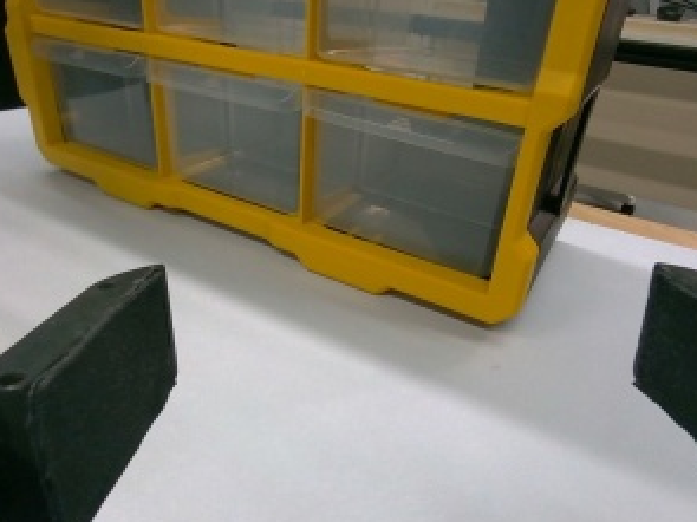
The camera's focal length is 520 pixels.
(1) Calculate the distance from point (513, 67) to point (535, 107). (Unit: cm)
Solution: About 2.3 centimetres apart.
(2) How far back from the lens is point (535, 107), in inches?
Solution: Its depth is about 8.2 inches.
